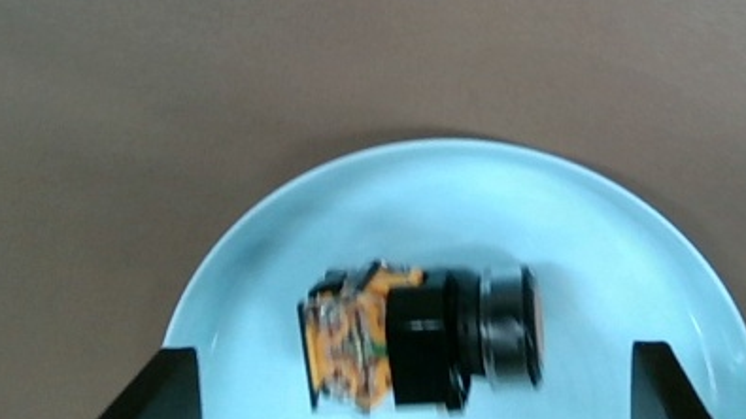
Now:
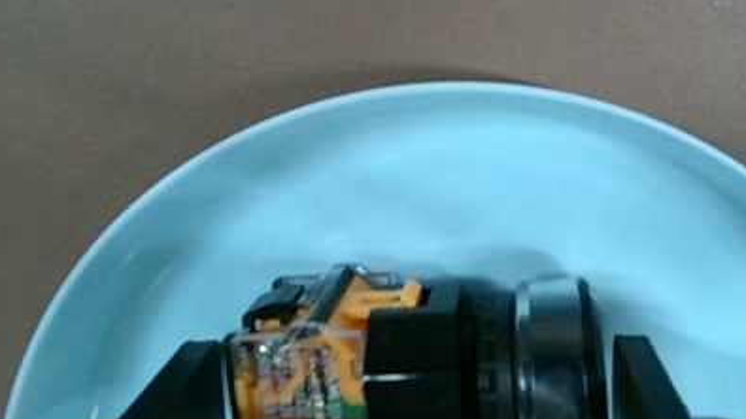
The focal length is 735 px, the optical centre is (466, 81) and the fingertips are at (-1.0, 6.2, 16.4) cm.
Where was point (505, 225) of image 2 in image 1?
[477, 231]
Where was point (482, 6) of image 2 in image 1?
[456, 73]
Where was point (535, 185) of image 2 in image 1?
[496, 203]
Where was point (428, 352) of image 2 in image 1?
[426, 313]
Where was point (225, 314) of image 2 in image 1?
[295, 293]
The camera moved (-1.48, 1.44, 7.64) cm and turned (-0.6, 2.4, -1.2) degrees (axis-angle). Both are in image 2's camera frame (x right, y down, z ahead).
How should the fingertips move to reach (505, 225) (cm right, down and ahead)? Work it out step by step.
Match in image 1: (477, 231)
Lens distortion: small
With the camera's turn undone = (477, 231) rotated by (0.6, -2.4, 1.2) degrees = (443, 223)
Disparity in x = 443 - 505 = -62 px
Pixels from centre = 443 - 466 = -23 px
Depth = (focal length * move right - pixels from centre * move ahead) / disparity = (735 * (-1.48) - (-23) * 7.64) / (-62) = (-1087.8 - (-175.72)) / (-62) = -912.08 / (-62) = 14.7 cm
Right of the camera = (x - centre x) * depth / focal length = (505 - 466) * 14.7 / 735 = 0.8 cm
Down from the camera = (y - centre y) * depth / focal length = (225 - 81) * 14.7 / 735 = 2.9 cm
Offset = (right, down, depth) - fingertips = (0.8, 2.9, 14.7) - (-1.0, 6.2, 16.4) = (1.8, -3.3, -1.7) cm
Between the fingers? no
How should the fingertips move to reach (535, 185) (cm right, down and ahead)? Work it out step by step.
Match in image 1: (496, 203)
Lens distortion: small
With the camera's turn undone = (496, 203) rotated by (0.6, -2.4, 1.2) degrees = (463, 195)
Disparity in x = 463 - 535 = -72 px
Pixels from centre = 463 - 466 = -3 px
Depth = (focal length * move right - pixels from centre * move ahead) / disparity = (735 * (-1.48) - (-3) * 7.64) / (-72) = (-1087.8 - (-22.92)) / (-72) = -1064.88 / (-72) = 14.8 cm
Right of the camera = (x - centre x) * depth / focal length = (535 - 466) * 14.8 / 735 = 1.4 cm
Down from the camera = (y - centre y) * depth / focal length = (185 - 81) * 14.8 / 735 = 2.1 cm
Offset = (right, down, depth) - fingertips = (1.4, 2.1, 14.8) - (-1.0, 6.2, 16.4) = (2.4, -4.1, -1.6) cm
Between the fingers? no
